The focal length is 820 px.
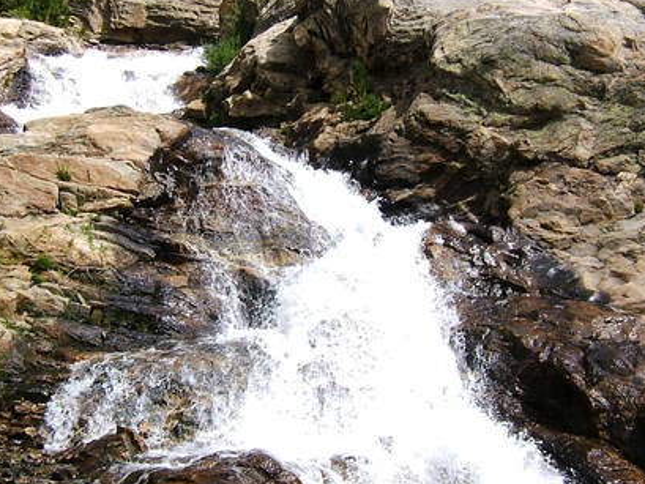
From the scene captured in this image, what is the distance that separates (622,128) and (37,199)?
555 inches

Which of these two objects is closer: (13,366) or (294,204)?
(13,366)

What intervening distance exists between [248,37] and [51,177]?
648 inches

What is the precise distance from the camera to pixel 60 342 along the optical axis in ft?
48.3

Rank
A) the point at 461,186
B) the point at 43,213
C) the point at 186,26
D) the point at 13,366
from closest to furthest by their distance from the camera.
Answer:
the point at 13,366, the point at 43,213, the point at 461,186, the point at 186,26

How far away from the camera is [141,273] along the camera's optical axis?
1686 centimetres

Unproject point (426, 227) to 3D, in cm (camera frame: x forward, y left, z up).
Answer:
(2044, -258, 33)

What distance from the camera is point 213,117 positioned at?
2752 centimetres

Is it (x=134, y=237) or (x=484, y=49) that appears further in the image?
(x=484, y=49)

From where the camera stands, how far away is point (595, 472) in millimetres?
12816

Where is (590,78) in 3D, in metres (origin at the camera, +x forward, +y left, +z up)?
(21.87, -7.01, 4.24)

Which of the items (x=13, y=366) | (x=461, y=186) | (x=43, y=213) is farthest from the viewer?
(x=461, y=186)

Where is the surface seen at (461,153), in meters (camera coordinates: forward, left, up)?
(21.24, -3.54, 2.22)

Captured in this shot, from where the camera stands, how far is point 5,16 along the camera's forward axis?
3274 centimetres

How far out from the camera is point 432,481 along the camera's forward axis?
40.3 ft

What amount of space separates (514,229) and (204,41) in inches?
999

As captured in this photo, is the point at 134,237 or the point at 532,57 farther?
the point at 532,57

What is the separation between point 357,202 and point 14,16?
1990 centimetres

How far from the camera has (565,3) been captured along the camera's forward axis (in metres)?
24.6

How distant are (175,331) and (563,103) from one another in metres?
11.9

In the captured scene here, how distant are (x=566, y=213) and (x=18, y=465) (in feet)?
44.1

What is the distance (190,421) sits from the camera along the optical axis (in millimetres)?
13250

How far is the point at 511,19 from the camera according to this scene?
2289 cm
